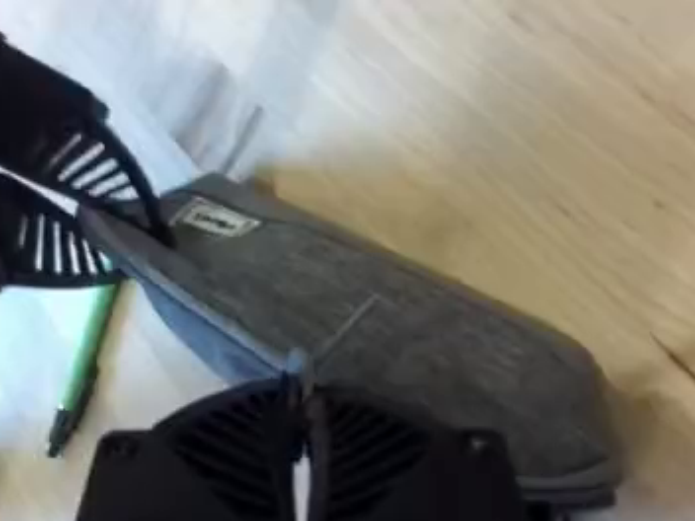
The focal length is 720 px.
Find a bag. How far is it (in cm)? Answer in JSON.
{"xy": [447, 356], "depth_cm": 23.6}
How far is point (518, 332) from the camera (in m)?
0.258
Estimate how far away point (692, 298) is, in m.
0.253
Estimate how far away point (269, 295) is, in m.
0.252
